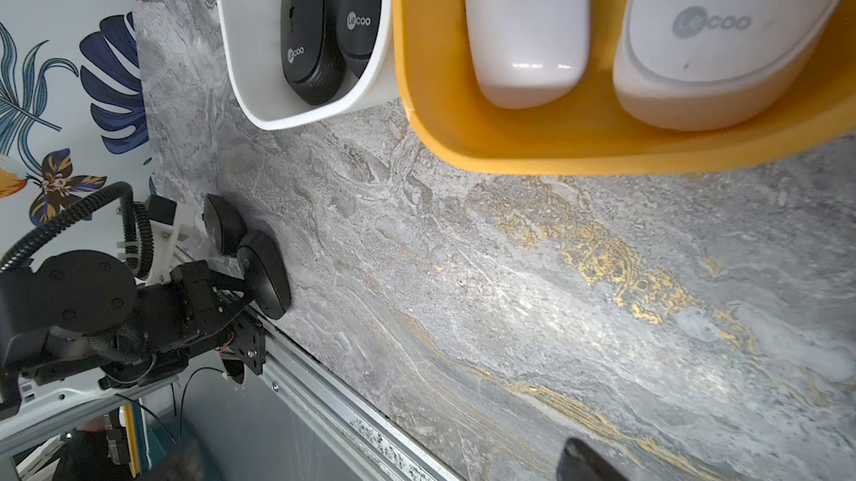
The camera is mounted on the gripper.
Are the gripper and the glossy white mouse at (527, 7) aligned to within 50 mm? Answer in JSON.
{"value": false}
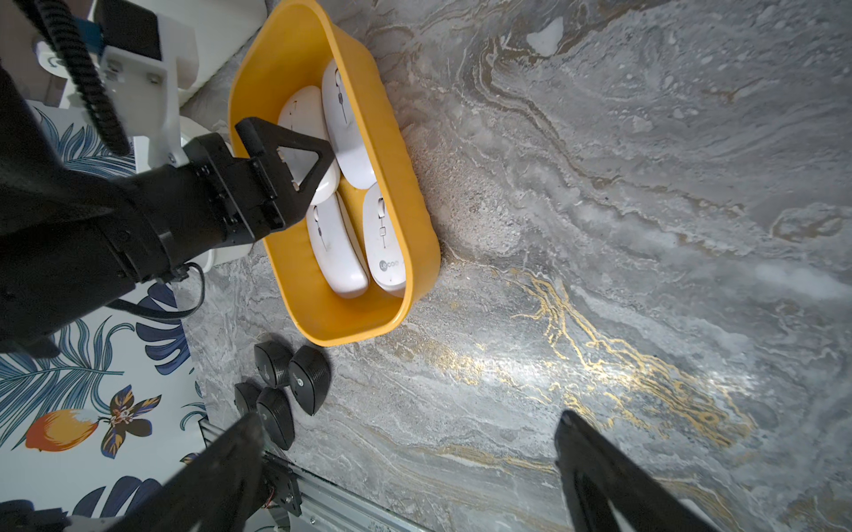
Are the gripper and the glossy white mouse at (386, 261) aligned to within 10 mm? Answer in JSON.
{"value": false}
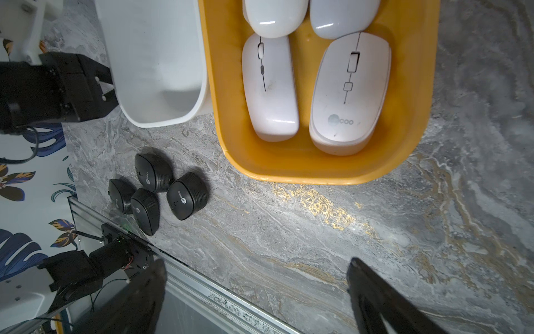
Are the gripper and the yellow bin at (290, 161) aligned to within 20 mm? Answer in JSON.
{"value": false}
